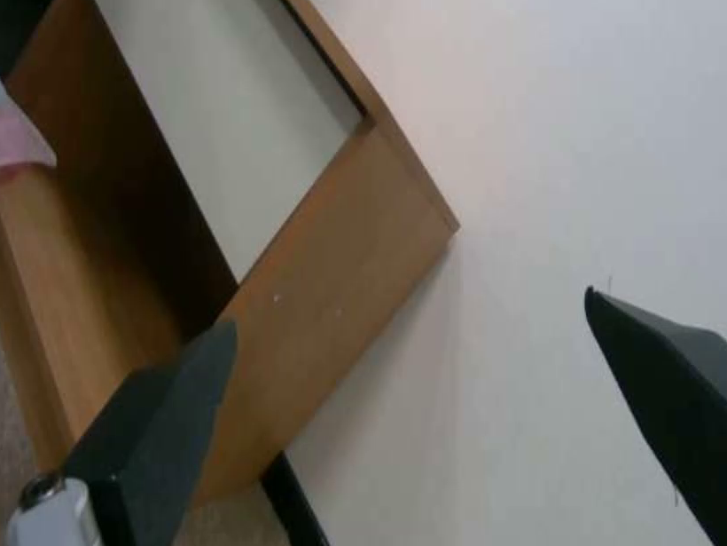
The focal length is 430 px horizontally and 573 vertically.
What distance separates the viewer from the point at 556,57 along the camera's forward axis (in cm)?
59.1

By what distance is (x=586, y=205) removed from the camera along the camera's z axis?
22.03 inches

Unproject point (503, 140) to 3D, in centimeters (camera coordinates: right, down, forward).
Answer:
(20.0, -14.2, 60.9)

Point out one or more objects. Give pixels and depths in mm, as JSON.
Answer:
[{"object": "table", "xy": [344, 263], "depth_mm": 435}, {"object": "wall", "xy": [627, 114], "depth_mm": 551}]

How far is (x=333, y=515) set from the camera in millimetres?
660

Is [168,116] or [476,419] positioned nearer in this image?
[168,116]

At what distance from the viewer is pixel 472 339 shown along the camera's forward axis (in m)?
0.600

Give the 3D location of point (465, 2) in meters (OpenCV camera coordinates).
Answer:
(0.156, -0.309, 0.649)

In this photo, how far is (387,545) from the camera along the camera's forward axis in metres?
0.622

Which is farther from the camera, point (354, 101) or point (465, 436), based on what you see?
point (465, 436)

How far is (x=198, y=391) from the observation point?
10.2 centimetres

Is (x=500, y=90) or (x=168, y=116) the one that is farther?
(x=500, y=90)

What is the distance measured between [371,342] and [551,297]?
0.847 ft

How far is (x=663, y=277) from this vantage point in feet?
1.701

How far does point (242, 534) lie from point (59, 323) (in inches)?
12.24

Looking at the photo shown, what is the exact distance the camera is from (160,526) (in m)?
0.083

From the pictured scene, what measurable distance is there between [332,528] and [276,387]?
0.245m

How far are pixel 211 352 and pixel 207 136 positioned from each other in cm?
32.1
